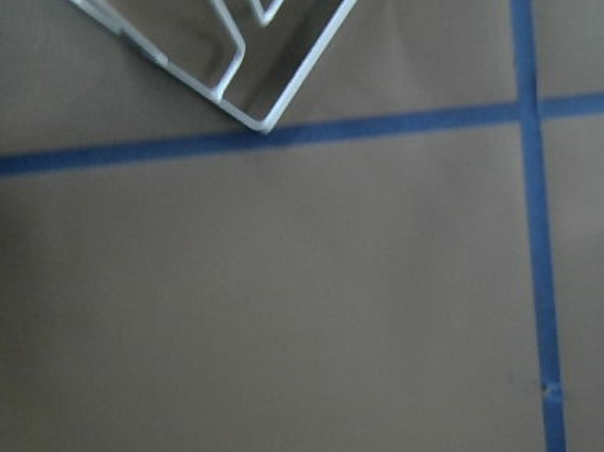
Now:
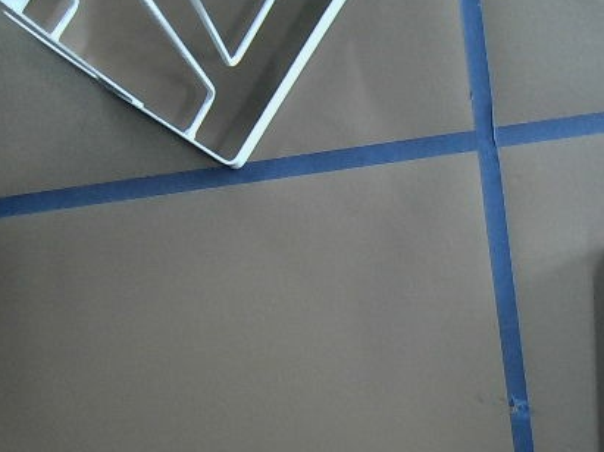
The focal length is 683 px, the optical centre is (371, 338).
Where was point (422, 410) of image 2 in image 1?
[451, 392]
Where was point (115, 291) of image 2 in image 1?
[134, 259]
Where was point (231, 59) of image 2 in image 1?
[263, 16]
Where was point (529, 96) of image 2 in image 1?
[577, 65]
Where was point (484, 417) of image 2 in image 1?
[515, 401]
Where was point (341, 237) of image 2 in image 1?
[373, 209]
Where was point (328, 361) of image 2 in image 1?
[355, 339]
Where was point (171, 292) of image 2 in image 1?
[192, 262]
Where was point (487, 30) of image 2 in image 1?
out of view
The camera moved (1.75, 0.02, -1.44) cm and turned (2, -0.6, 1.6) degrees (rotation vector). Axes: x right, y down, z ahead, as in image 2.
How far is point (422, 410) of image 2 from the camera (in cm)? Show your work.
Same point in image 1: (451, 392)
Lens distortion: small
Corrected for the turn = (451, 392) rotated by (-2, 0.6, -1.6) degrees = (460, 414)
Parallax in x = 460 − 422 = 38 px
Pixels from centre = 460 − 371 = 89 px
Depth = (focal length × move right − pixels from centre × move ahead) ÷ parallax = (683 × 1.75 − 89 × (-1.44)) ÷ 38 = (1195.25 − (-128.16)) ÷ 38 = 1323.41 ÷ 38 = 34.8 cm
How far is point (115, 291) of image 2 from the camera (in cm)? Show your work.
Same point in image 1: (134, 259)
Lens distortion: small
Corrected for the turn = (134, 259) rotated by (-2, 0.6, -1.6) degrees = (141, 290)
Parallax in x = 141 − 115 = 26 px
Pixels from centre = 141 − 371 = -230 px
Depth = (focal length × move right − pixels from centre × move ahead) ÷ parallax = (683 × 1.75 − (-230) × (-1.44)) ÷ 26 = (1195.25 − 331.2) ÷ 26 = 864.05 ÷ 26 = 33.2 cm
